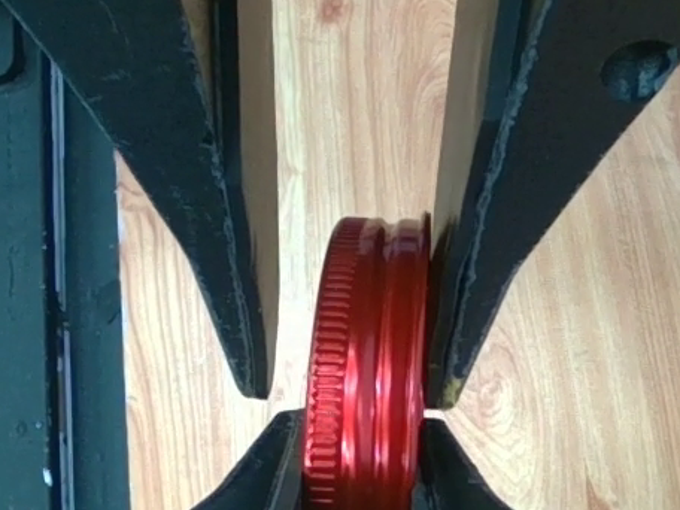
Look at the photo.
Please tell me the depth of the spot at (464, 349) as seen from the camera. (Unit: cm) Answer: Approximately 14.0 centimetres
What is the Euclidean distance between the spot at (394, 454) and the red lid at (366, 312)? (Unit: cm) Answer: Approximately 1.9 centimetres
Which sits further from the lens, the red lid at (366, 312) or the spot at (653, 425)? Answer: The spot at (653, 425)
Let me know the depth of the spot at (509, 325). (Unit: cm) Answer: Approximately 40.3 centimetres
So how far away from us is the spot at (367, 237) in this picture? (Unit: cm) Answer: Approximately 13.7 centimetres
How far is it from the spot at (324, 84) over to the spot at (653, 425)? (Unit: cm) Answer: Approximately 21.5 centimetres
